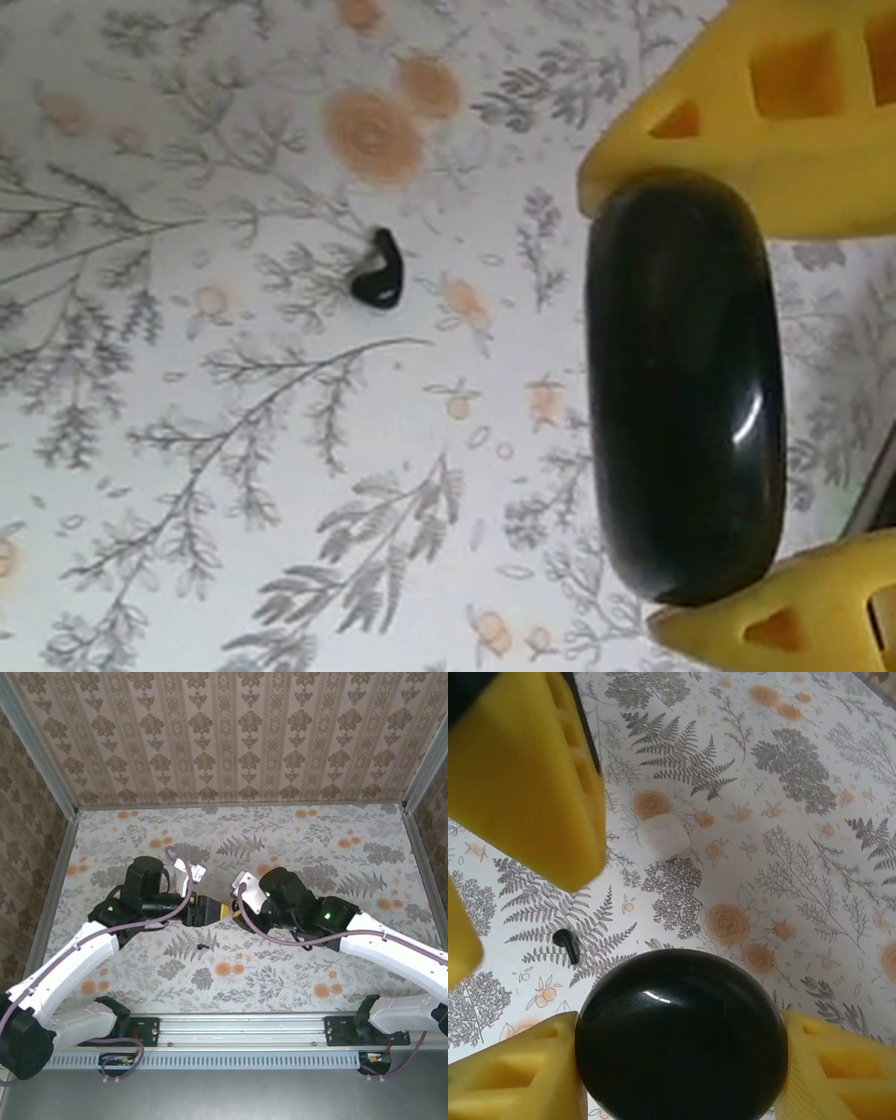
the spot at x=627, y=16-the earbud @ x=373, y=267 closer to camera: the earbud @ x=373, y=267
the spot at x=237, y=312-the spot at x=800, y=327 closer to camera: the spot at x=237, y=312
the spot at x=161, y=507-the spot at x=640, y=584 closer to camera: the spot at x=640, y=584
the spot at x=149, y=289-the spot at x=826, y=147 closer to camera: the spot at x=826, y=147
Euclidean distance the earbud @ x=373, y=267 to the spot at x=826, y=147: 285 mm
